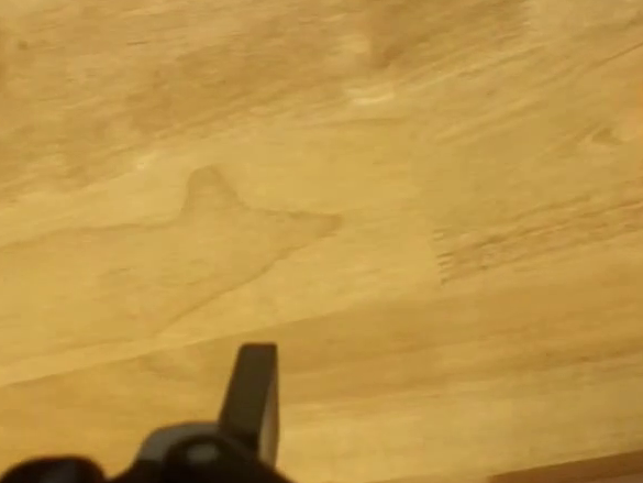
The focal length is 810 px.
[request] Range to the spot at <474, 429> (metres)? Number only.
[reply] 0.326
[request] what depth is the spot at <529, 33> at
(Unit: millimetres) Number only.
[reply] 291
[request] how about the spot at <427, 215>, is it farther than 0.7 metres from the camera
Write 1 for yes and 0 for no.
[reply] 0
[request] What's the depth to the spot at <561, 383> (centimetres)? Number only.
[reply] 31.3
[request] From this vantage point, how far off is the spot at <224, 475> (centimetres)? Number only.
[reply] 10.8
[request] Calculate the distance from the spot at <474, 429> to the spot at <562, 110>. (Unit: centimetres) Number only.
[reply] 13.1
